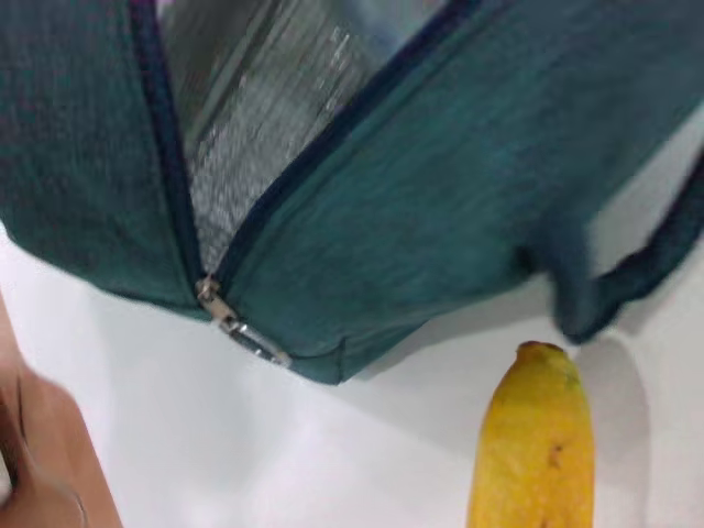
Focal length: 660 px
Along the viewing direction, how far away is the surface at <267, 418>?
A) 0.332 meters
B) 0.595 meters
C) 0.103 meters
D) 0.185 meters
A
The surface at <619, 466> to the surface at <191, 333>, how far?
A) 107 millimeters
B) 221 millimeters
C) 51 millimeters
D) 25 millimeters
B
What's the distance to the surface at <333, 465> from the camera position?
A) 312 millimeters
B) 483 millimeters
A
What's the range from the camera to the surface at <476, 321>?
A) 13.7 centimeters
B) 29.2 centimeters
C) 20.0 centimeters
B
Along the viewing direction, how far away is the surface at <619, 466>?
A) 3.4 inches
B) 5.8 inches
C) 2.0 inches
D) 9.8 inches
D
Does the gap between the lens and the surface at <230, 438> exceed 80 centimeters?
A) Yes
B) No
B
